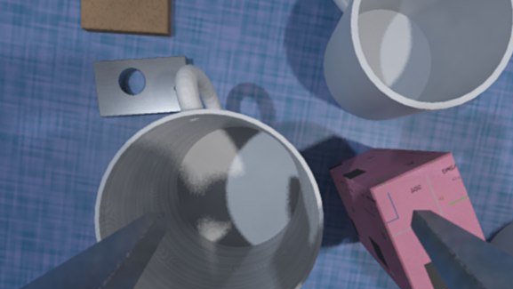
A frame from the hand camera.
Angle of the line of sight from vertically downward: 4°
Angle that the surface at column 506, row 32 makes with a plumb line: 0°
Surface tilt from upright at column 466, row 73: 0°
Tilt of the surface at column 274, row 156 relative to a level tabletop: 0°
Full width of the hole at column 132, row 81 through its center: 19 mm
